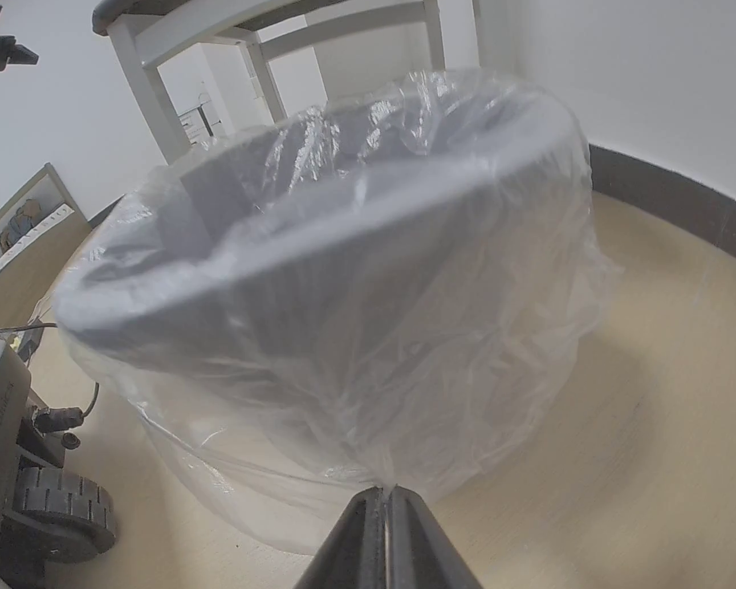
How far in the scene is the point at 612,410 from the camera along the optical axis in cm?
20.9

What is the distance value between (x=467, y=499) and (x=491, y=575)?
63mm

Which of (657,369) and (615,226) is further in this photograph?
(615,226)

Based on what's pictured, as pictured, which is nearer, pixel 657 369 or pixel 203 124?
pixel 657 369

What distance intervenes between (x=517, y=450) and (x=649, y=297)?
0.913 feet

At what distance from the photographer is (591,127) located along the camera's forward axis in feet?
1.483

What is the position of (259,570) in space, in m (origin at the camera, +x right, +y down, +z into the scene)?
(-0.096, 0.225, 0.176)

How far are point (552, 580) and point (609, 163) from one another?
656 mm

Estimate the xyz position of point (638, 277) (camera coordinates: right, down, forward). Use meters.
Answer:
(0.367, -0.036, 0.315)

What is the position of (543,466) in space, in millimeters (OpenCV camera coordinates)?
(146, 139, 196)

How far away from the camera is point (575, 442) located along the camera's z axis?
20.1 centimetres

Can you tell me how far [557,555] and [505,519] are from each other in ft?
0.166

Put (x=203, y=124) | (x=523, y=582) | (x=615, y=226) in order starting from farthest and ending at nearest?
(x=203, y=124) > (x=615, y=226) > (x=523, y=582)

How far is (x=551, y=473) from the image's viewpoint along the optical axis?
18.9cm

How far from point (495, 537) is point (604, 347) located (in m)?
0.225

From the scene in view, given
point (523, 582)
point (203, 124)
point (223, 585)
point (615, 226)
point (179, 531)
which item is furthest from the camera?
point (203, 124)

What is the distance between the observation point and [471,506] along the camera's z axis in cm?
19.0

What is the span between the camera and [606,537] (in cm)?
13.5

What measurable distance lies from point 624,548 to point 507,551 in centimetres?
9.6

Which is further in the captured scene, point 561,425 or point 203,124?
point 203,124

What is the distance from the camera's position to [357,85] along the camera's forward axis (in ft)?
2.313

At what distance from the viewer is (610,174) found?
457mm

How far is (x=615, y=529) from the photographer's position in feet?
0.449
